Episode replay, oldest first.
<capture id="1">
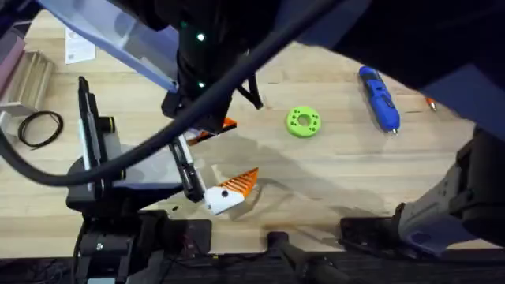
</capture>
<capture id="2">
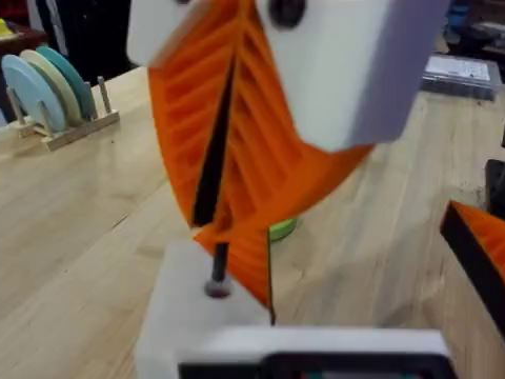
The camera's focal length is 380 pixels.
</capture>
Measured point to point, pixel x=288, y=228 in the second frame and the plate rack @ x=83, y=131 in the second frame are 36.5 centimetres apart.
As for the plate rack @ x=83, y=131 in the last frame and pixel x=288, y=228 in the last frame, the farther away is the plate rack @ x=83, y=131 in the last frame.
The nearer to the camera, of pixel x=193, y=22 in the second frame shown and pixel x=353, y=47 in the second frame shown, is pixel x=353, y=47 in the second frame shown.
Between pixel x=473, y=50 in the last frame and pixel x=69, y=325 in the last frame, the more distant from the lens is pixel x=473, y=50 in the last frame.
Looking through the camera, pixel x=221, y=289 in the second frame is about 16.2 centimetres away.
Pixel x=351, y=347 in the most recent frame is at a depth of 8.1 centimetres.
